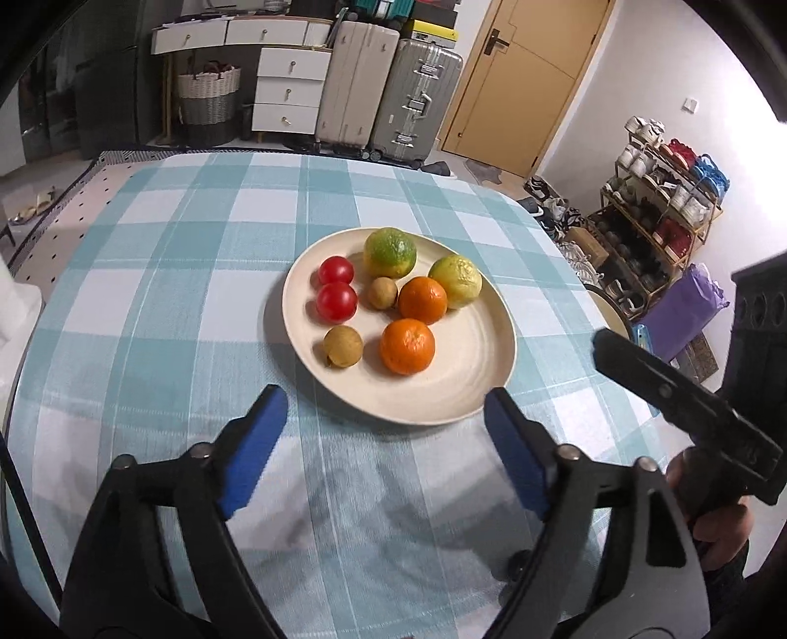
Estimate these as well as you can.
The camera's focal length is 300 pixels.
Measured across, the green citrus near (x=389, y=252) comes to 52 mm.
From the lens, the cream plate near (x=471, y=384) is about 262 mm away.
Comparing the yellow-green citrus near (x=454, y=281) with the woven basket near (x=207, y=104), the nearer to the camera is the yellow-green citrus.
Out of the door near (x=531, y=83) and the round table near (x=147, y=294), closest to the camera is the round table.
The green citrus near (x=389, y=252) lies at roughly 282 mm from the camera.
